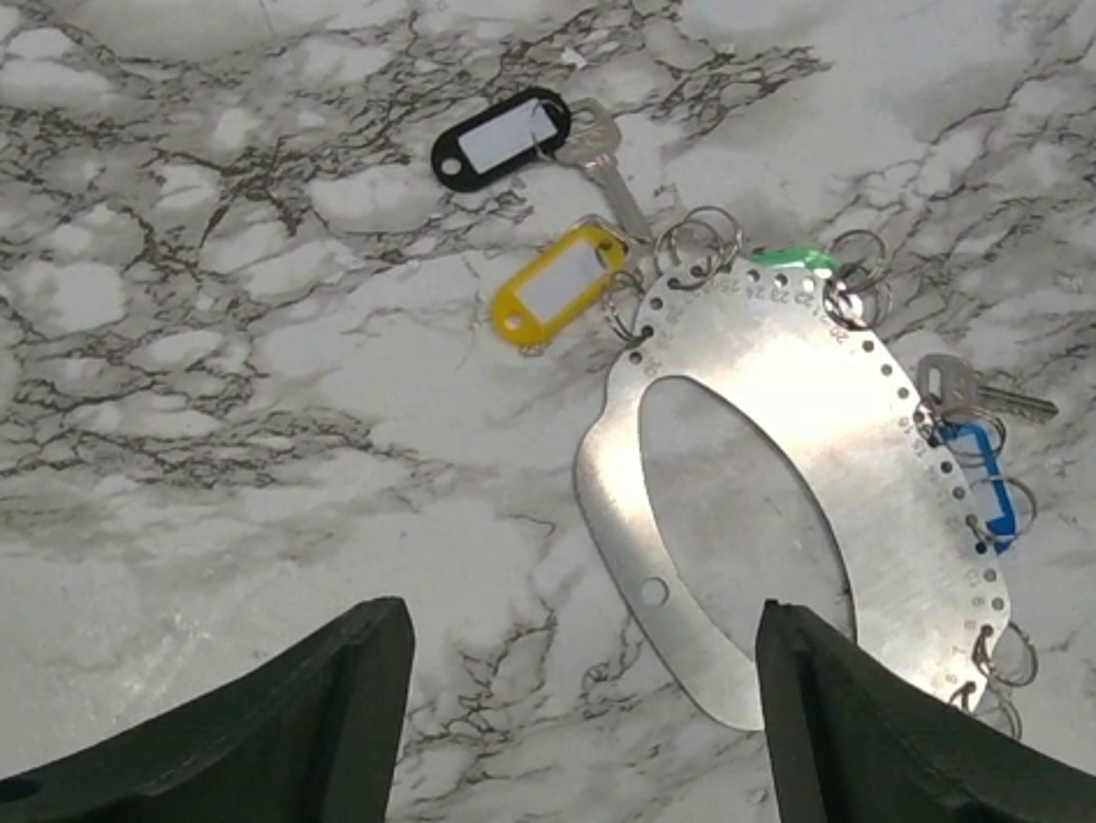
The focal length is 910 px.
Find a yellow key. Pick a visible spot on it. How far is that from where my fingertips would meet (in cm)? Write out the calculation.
Where the fingertips would meet: pixel (582, 625), depth ≈ 14.9 cm
Yellow key: pixel (557, 288), depth ≈ 29.0 cm
Ahead = object depth - fingertip depth = 29.0 - 14.9 = 14.1 cm
Right of the fingertips ≈ -1.5 cm
Down from the fingertips ≈ -8.9 cm
Distance = sqrt(ahead^2 + right^2 + down^2) = sqrt(14.1^2 + (-1.5)^2 + (-8.9)^2) = 16.7 cm
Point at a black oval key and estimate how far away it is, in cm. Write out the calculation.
Position in the image: (506, 137)
Opposite edges: (437, 173), (566, 106)
Apparent size = sqrt((566 - 437)^2 + (173 - 106)^2) = 145 px
Real size ≈ 4.8 cm
Depth = focal length * real size / apparent size = 910 * 4.8 / 145 = 30.1 cm
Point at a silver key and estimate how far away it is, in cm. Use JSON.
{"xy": [594, 140], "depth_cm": 29.9}
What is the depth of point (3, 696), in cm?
24.9
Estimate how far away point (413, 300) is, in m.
0.284
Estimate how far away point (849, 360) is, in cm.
30.3
